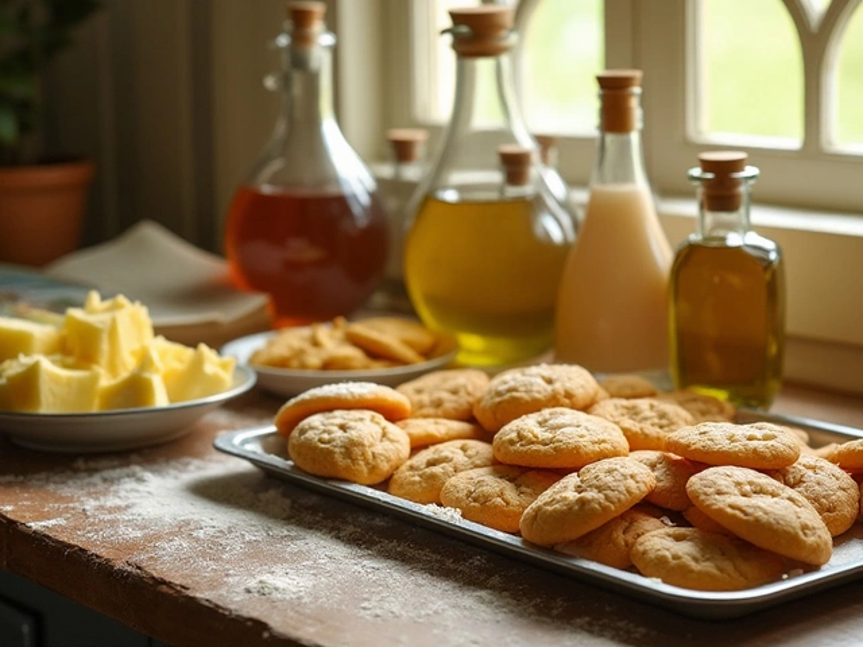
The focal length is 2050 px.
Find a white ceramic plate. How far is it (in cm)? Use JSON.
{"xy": [321, 378], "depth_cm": 143.3}
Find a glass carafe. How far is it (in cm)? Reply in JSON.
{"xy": [618, 251], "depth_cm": 143.8}
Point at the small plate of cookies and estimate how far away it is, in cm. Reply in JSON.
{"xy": [341, 353], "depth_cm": 145.4}
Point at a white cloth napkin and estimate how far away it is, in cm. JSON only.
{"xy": [161, 276], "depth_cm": 176.5}
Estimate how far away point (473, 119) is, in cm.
152.3
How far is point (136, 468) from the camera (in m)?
1.336
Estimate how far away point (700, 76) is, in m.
1.598
